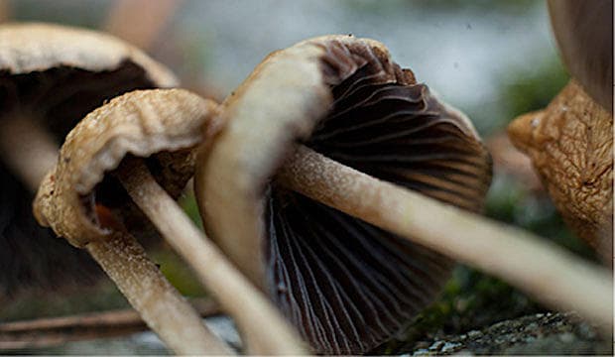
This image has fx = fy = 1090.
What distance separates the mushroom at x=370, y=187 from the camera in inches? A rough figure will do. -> About 4 inches.
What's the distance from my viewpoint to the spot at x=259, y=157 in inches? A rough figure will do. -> About 3 inches.
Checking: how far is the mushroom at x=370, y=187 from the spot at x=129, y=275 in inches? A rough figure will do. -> Close to 1 inch.
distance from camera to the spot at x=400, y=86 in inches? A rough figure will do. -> Approximately 4 inches.
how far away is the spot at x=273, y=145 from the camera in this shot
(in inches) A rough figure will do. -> The depth is 3 inches.
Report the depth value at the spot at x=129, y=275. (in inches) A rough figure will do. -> Estimated at 4 inches.
